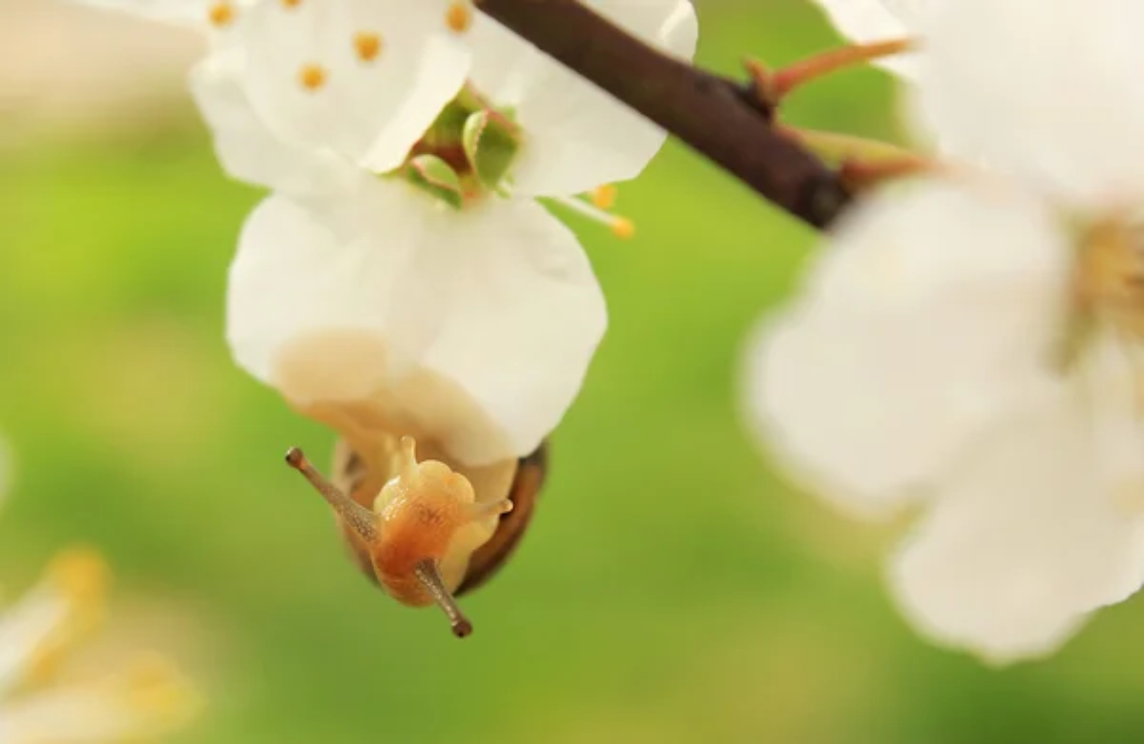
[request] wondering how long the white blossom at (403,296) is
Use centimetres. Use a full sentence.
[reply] The longest side of the white blossom at (403,296) is approximately 2.8 cm.
